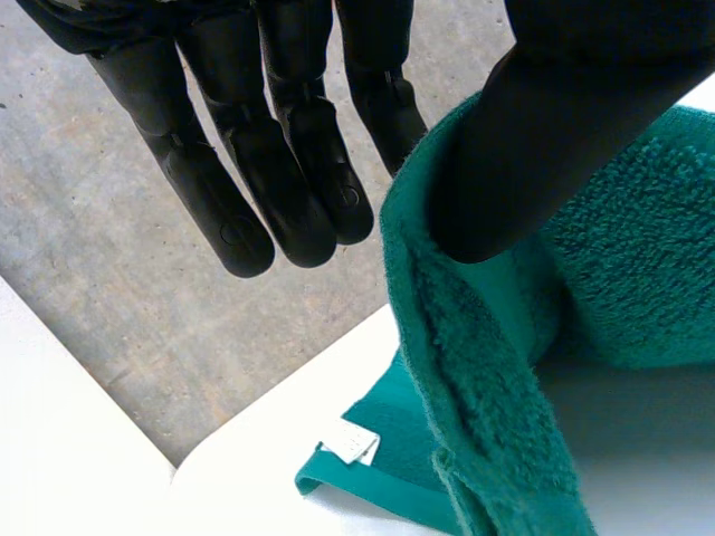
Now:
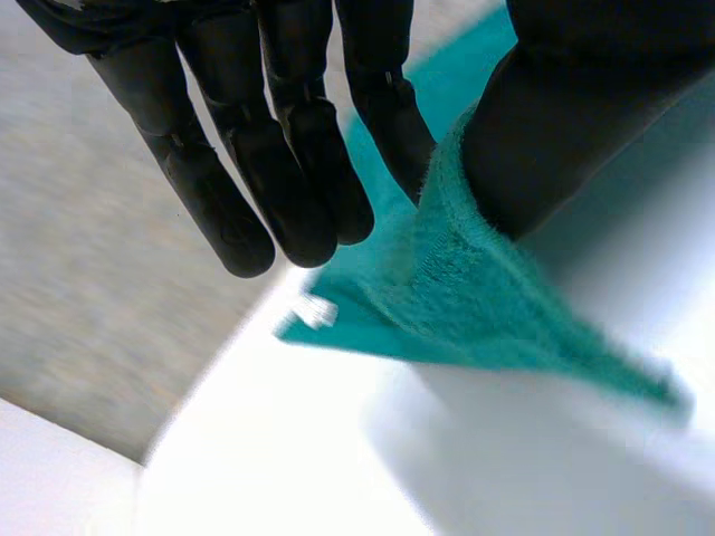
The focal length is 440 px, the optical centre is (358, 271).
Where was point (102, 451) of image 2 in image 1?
[147, 445]
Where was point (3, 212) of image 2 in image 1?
[140, 210]
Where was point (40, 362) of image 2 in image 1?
[124, 346]
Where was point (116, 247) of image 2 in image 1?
[219, 263]
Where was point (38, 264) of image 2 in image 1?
[152, 260]
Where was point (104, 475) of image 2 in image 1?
[143, 469]
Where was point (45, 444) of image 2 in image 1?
[104, 423]
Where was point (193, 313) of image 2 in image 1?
[265, 341]
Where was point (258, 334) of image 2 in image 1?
[319, 382]
